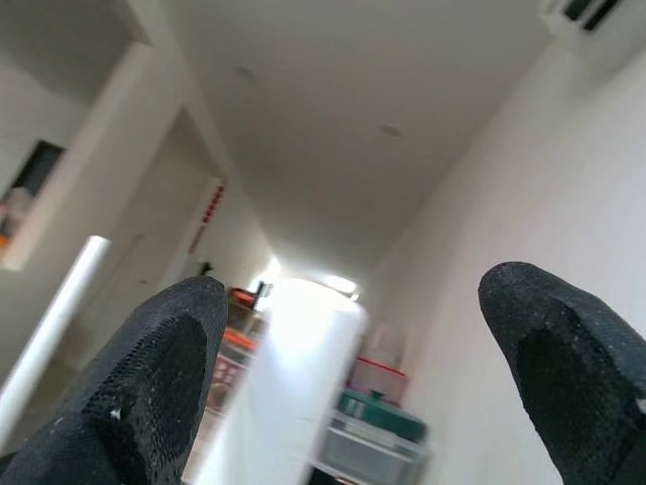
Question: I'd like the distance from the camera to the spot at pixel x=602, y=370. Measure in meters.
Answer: Looks like 0.061 meters.

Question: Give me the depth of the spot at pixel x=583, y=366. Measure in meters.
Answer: 0.063 meters.

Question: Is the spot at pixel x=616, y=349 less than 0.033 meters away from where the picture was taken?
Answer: no

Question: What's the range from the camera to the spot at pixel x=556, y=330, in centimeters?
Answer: That's 7.0 centimeters.

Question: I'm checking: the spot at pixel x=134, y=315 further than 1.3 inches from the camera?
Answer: yes

